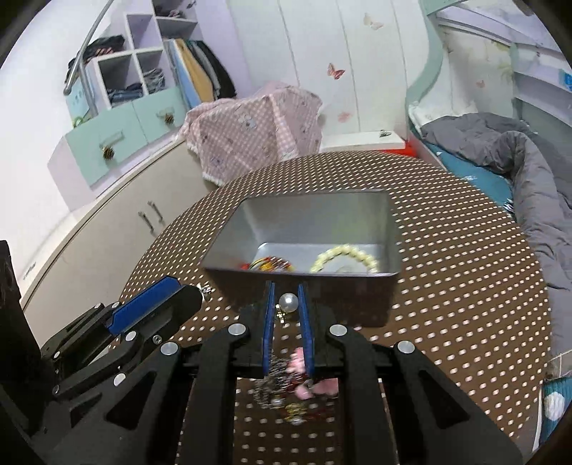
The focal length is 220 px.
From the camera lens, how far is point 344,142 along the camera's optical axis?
135.0 centimetres

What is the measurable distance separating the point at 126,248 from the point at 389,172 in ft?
2.645

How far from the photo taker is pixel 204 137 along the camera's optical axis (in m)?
0.966

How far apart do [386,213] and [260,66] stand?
1617mm

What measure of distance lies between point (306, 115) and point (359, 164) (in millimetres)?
1004

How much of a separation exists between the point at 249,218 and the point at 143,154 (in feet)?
2.924

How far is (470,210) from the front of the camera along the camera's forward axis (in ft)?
0.702

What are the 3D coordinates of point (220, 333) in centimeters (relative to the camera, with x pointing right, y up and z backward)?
(-2.4, -3.8, -7.6)

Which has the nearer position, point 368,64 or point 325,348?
point 325,348

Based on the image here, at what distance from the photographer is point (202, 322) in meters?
0.195

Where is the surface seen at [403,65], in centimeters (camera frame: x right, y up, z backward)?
(82.1, 116.2, -103.1)

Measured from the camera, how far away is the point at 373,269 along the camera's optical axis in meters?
0.191

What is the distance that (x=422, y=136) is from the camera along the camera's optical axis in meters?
1.088

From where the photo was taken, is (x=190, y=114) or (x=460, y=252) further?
(x=190, y=114)

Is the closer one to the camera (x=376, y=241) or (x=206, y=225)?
(x=376, y=241)

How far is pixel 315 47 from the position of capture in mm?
1100

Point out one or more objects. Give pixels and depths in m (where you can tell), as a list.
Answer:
- white pearl bead (288,302): 0.114 m
- pale yellow bead bracelet (344,252)

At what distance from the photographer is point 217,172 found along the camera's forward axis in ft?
3.588
